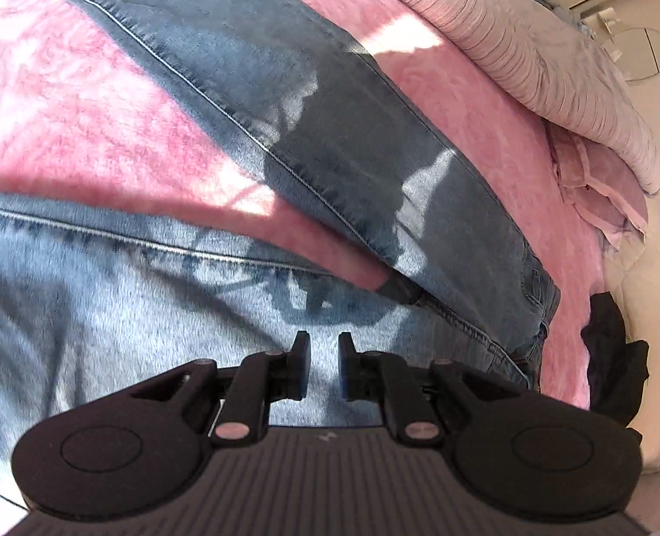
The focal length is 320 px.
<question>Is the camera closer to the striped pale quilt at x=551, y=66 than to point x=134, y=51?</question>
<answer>No.</answer>
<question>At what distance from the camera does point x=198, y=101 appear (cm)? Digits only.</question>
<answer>17.3</answer>
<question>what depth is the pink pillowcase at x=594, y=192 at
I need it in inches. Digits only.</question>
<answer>21.6</answer>
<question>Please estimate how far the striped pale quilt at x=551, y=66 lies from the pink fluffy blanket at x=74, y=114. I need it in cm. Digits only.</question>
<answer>70.1</answer>
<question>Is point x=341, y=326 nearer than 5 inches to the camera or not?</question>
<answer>No.</answer>
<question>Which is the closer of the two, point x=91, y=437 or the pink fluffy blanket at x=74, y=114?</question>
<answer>point x=91, y=437</answer>
